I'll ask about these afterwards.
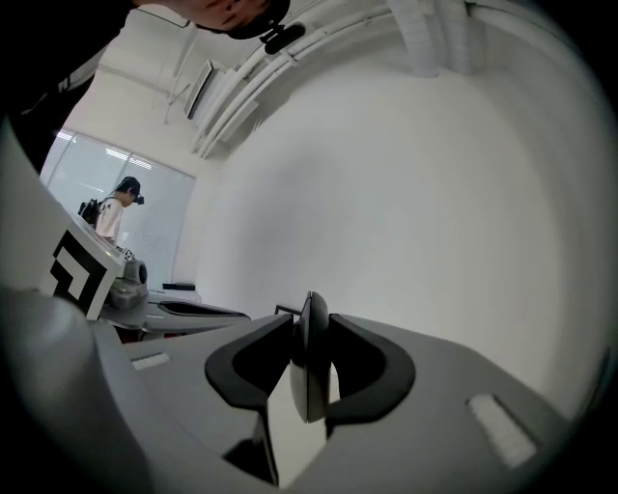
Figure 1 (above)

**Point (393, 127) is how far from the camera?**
Maybe 42.1 cm.

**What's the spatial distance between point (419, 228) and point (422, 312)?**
The distance is about 22.0 cm.

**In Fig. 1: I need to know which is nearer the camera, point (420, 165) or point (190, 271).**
Point (420, 165) sits closer.

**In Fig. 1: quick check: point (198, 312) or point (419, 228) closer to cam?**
That's point (198, 312).

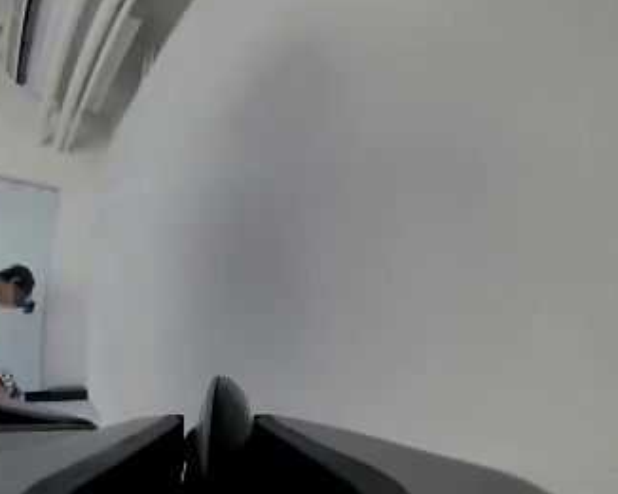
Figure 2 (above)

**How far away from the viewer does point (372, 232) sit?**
It's about 40.8 cm away.

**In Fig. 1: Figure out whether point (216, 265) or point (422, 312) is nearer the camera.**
Pretty sure it's point (422, 312).

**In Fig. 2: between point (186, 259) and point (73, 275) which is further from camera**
Looks like point (73, 275).

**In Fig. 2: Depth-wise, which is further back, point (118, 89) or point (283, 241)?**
That's point (118, 89).

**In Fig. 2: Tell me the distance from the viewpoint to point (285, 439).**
I'd say 8.2 cm.

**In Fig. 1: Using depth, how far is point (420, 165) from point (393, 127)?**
Best guess: 21.5 cm.

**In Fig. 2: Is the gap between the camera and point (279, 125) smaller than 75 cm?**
yes

